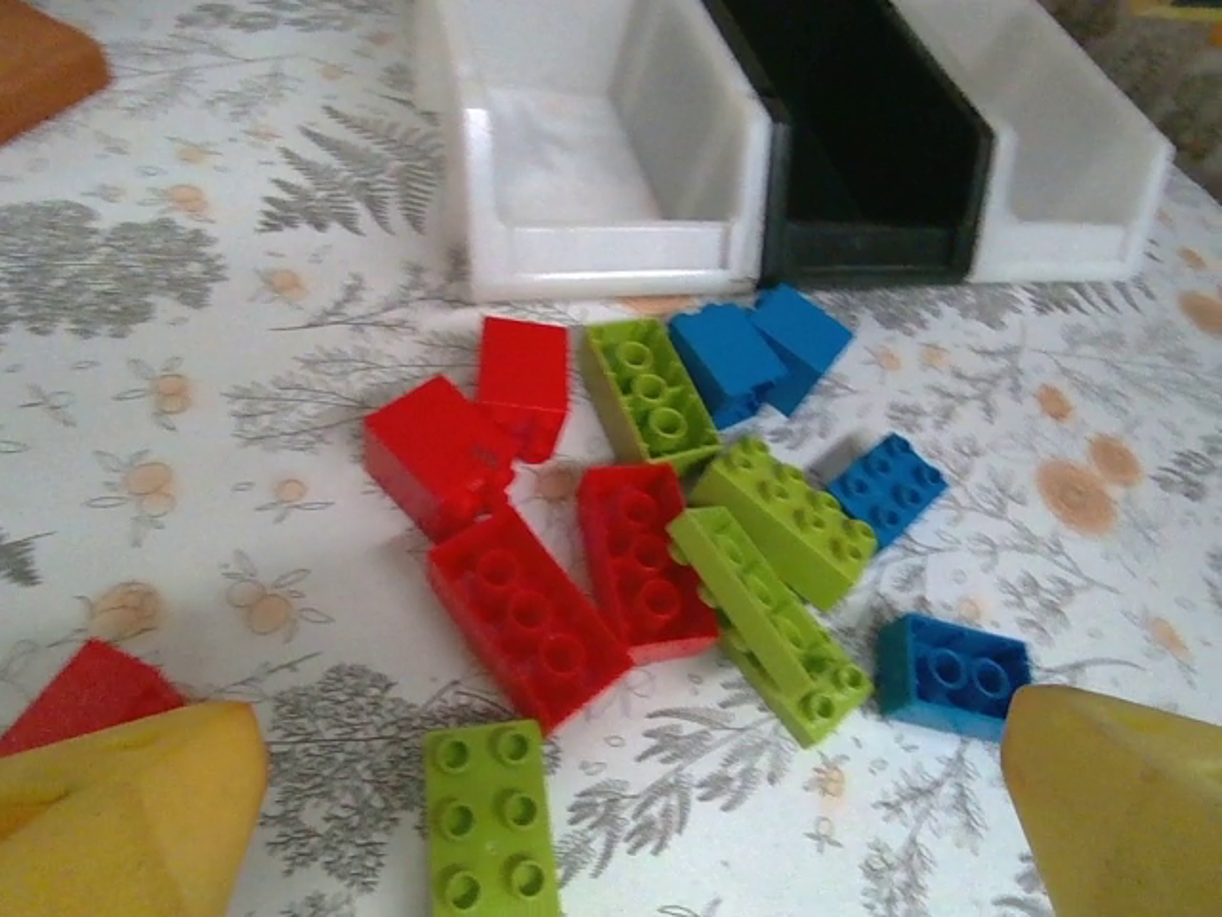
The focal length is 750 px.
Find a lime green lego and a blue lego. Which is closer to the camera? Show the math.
Lime green lego: at (485, 797), depth ≈ 19.3 cm
Blue lego: at (948, 677), depth ≈ 25.3 cm
Comparison: 19.3 < 25.3
Closer: lime green lego
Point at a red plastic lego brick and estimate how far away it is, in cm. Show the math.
Position in the image: (524, 616)
Edges: (461, 534), (589, 702)
Size in the image = √((589 - 461)² + (702 - 534)²) = 211 px
Real size ≈ 6.3 cm
Depth = focal length · real size / size in the image = 750 · 6.3 / 211 = 22.4 cm
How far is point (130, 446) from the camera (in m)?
0.24
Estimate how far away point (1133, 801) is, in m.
0.07
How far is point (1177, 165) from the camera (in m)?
0.60
